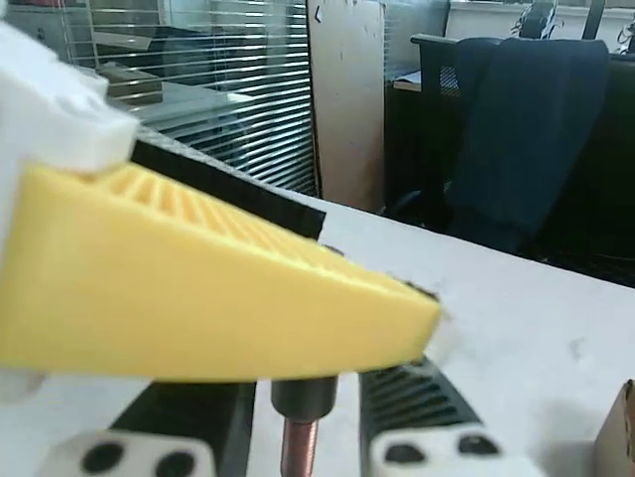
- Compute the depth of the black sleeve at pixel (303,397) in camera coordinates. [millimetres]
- The black sleeve at pixel (303,397) sits 119 mm from the camera.
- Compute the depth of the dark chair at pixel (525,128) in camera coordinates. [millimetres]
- The dark chair at pixel (525,128) sits 480 mm from the camera.
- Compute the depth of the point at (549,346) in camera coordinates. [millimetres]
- The point at (549,346) sits 339 mm from the camera.
